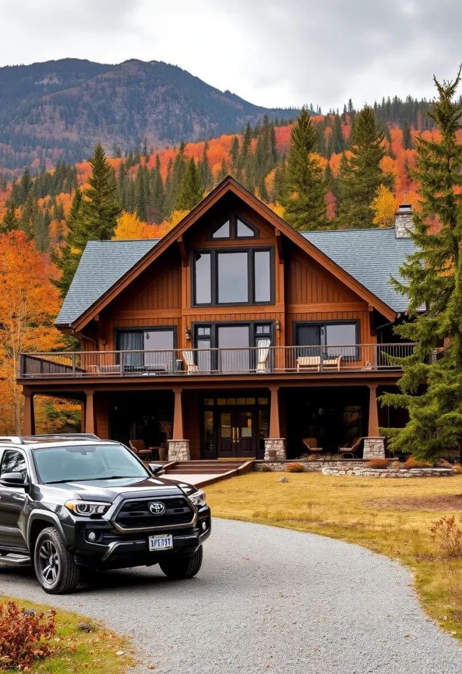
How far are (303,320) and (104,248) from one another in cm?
1090

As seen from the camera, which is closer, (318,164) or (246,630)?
(246,630)

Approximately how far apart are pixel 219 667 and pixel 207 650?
1.45ft

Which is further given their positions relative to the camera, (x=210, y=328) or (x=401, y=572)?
(x=210, y=328)

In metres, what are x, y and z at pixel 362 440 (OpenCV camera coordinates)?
(5.00, 3.93, 31.34)

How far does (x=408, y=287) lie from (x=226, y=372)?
36.2ft

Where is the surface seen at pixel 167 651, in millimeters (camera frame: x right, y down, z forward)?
(-525, 2609, 6855)

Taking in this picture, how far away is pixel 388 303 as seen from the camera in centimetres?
3206

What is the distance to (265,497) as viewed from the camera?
20.4m

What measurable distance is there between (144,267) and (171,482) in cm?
2216

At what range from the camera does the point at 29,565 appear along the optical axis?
1067 centimetres

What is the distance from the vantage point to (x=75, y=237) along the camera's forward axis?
62.8 metres

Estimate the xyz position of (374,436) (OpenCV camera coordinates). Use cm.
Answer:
(515, 357, 2977)

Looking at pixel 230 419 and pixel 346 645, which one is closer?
pixel 346 645

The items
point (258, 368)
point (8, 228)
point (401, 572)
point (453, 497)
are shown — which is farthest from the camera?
point (8, 228)

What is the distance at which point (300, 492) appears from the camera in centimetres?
2148

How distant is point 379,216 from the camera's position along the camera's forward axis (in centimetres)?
7350

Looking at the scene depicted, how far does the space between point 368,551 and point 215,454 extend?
2130 centimetres

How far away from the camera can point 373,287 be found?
33094 mm

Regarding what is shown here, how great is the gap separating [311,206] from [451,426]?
163 ft

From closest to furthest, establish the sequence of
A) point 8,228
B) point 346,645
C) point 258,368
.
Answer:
point 346,645, point 258,368, point 8,228

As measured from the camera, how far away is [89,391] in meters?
31.5

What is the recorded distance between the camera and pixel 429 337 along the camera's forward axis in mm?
21281
